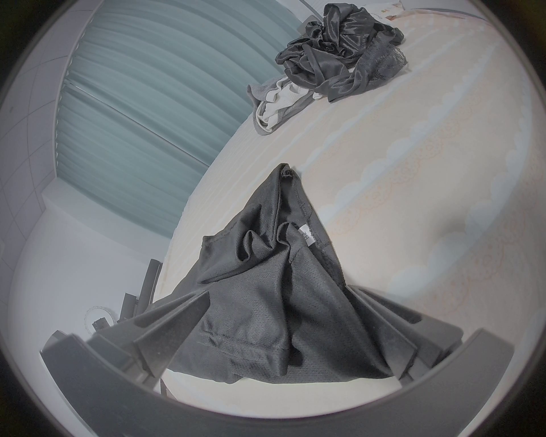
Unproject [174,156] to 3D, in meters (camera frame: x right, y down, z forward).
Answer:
(-1.050, -0.673, 1.329)

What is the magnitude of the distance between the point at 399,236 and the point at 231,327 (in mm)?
148

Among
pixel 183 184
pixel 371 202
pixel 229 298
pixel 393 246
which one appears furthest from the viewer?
pixel 183 184

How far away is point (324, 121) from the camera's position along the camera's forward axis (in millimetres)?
176

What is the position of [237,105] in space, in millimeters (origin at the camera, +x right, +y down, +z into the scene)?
(-314, -1037, 1119)

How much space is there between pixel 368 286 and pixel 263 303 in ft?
0.245

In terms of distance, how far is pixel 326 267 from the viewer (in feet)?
0.303

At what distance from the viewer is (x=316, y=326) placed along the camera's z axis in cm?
7.2

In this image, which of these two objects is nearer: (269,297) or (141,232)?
(269,297)

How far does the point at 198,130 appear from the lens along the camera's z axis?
3.990 feet

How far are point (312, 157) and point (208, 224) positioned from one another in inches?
12.18

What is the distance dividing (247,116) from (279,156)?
4.338 ft

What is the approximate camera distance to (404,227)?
6.8 centimetres

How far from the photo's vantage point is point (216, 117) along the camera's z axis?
1169 mm

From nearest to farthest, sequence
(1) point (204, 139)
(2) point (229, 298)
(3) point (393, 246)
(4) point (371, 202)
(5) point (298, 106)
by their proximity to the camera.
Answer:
1. (3) point (393, 246)
2. (4) point (371, 202)
3. (2) point (229, 298)
4. (5) point (298, 106)
5. (1) point (204, 139)

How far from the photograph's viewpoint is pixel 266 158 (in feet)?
0.867

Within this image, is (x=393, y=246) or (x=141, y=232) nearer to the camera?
(x=393, y=246)

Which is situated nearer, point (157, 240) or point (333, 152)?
point (333, 152)

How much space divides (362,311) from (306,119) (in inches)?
10.60

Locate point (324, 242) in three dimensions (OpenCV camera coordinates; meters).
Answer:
(0.038, 0.017, 0.104)

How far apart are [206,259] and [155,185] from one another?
6.181 ft

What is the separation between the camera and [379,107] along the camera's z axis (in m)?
0.111

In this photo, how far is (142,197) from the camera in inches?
59.42
